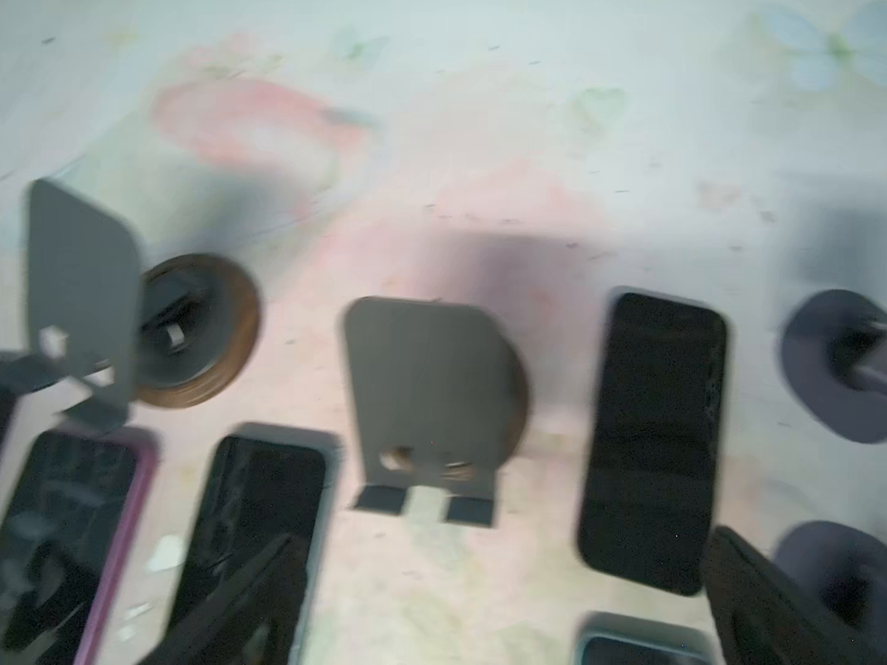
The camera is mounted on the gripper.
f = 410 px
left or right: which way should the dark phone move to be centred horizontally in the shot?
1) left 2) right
1
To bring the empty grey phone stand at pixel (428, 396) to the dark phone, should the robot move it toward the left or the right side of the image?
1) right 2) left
1
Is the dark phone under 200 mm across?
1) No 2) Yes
2
